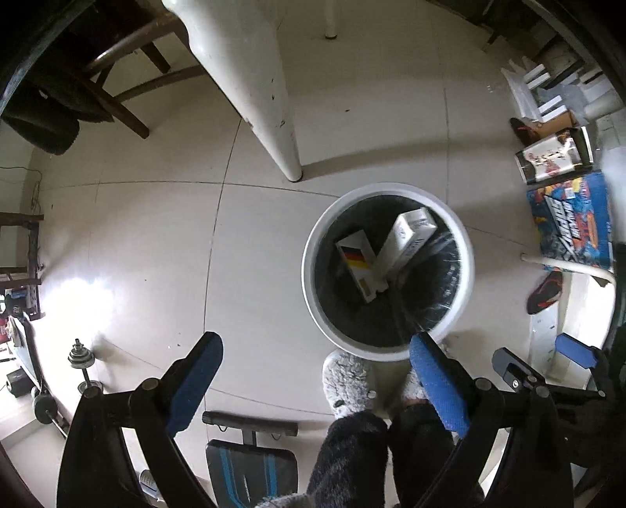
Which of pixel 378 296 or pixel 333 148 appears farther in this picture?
pixel 333 148

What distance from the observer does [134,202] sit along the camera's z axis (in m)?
0.640

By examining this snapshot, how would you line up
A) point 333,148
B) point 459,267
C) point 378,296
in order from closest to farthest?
1. point 459,267
2. point 378,296
3. point 333,148

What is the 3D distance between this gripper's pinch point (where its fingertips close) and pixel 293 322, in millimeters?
505

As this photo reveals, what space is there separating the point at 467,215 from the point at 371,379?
0.530 metres

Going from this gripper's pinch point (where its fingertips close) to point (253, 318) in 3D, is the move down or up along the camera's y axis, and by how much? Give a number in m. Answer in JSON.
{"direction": "down", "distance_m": 0.106}

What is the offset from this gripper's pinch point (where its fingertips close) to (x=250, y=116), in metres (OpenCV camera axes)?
(-0.083, -0.232, 0.132)

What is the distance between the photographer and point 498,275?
58.0 cm

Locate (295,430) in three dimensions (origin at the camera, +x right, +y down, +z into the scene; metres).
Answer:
(-0.056, 0.495, 0.599)

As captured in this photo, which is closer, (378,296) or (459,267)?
(459,267)

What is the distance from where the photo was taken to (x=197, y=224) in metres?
0.626

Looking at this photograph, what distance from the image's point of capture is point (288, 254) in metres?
0.613

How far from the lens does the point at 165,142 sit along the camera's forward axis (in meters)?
0.623

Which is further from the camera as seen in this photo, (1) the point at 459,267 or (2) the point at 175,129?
(2) the point at 175,129

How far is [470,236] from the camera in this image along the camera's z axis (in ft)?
1.909

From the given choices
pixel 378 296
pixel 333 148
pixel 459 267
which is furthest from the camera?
pixel 333 148

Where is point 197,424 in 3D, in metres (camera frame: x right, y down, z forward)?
(-0.426, 0.574, 0.653)

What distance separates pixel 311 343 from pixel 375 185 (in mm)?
448

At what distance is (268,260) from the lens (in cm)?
61.7

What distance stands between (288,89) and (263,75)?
551mm

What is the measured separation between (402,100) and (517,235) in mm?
568

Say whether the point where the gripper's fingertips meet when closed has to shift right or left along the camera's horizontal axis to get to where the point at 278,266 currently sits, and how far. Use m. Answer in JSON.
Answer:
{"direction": "left", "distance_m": 0.093}

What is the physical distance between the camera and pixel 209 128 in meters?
0.613

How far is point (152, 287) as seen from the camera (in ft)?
2.112

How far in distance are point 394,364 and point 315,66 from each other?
3.145ft

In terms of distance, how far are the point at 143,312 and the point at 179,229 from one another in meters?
0.319

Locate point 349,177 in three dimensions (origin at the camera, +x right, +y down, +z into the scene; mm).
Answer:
(91, -235, 598)
